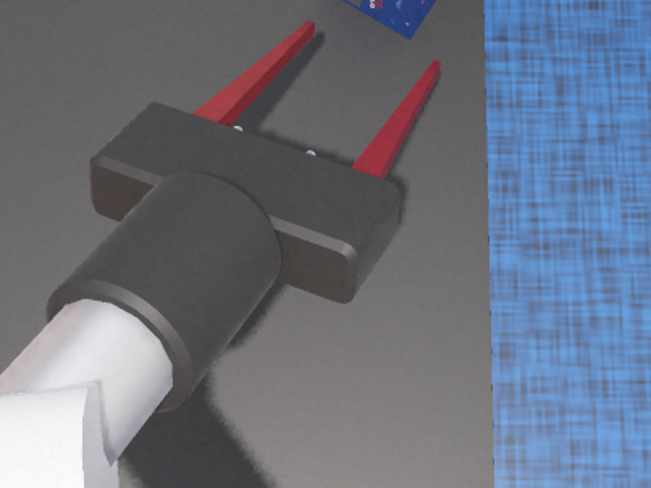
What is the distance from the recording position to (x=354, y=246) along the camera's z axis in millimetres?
483

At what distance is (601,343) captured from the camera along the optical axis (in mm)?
671

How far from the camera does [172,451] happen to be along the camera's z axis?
2.174 ft

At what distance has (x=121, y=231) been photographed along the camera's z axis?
46.2 cm

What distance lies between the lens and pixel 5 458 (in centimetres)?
37.4

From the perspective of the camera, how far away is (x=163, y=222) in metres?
0.461

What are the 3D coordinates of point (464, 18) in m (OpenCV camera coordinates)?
(0.078, -0.127, 0.713)

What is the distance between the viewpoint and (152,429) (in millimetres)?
665

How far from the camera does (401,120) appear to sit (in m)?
0.567

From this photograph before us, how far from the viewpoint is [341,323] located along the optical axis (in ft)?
2.218
